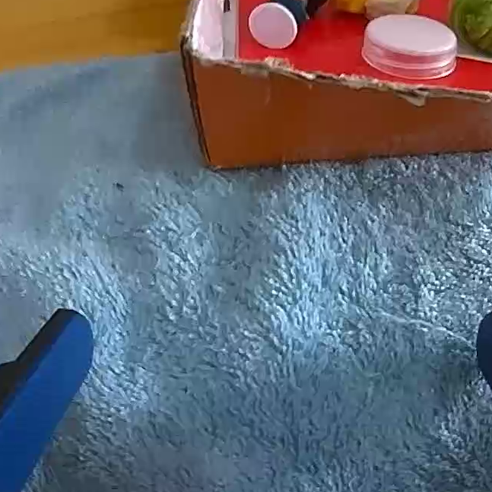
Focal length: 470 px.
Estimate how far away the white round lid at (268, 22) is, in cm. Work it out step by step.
Actual size ≈ 2.2 cm
Edges: (254, 8), (290, 44)
Size in the image = √((290 − 254)² + (44 − 8)²) = 51 px
Distance = focal length × actual size ÷ size in the image = 470 × 2.2 ÷ 51 = 20.3 cm
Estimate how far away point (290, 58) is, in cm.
19.2
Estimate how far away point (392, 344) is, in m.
0.11
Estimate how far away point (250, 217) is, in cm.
14.2
